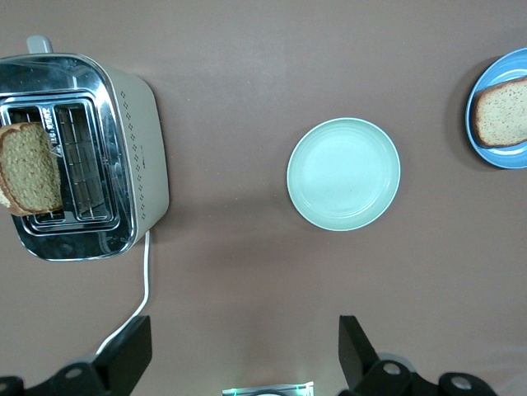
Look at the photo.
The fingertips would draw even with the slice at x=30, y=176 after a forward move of 0.21 meters.
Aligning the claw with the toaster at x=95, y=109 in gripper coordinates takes 0.19 meters left and 0.15 meters up.
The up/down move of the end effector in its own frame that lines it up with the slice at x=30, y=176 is 0.07 meters up.
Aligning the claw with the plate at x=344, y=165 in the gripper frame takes 0.15 meters right and 0.09 meters up.
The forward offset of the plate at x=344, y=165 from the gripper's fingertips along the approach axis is 0.41 meters.
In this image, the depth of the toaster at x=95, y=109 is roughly 0.36 meters.
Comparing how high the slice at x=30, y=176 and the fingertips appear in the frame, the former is higher.
